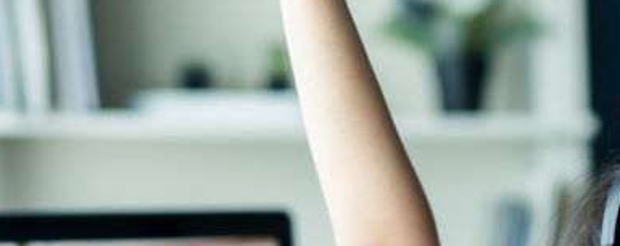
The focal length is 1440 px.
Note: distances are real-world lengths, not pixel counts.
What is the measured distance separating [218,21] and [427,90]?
1.09 feet

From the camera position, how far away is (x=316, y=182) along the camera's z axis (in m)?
2.16

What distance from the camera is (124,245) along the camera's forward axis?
1272 millimetres

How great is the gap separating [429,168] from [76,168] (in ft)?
1.72

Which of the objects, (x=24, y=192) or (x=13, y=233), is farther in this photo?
(x=24, y=192)

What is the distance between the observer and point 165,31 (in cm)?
213

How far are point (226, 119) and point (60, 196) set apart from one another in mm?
310

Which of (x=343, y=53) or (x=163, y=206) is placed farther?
(x=163, y=206)

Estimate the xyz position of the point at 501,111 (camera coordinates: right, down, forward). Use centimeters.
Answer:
(29, -2, 220)

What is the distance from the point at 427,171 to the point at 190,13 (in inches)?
16.8

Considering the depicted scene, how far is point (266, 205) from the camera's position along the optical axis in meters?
2.15

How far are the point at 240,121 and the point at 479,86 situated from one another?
347 mm

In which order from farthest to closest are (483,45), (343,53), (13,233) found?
(483,45)
(13,233)
(343,53)

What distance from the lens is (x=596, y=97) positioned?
7.32ft

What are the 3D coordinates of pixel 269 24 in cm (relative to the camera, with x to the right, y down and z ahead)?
(-6, -15, 215)

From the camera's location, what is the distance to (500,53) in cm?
218

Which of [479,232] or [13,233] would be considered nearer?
[13,233]

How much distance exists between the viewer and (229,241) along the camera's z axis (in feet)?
4.33

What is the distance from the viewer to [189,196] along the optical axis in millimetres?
2132

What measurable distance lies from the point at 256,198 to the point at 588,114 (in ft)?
1.70

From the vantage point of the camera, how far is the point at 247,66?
2.14 m

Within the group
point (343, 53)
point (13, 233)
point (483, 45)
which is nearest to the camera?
point (343, 53)

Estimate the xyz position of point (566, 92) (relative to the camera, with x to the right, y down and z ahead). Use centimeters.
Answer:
(37, -4, 208)
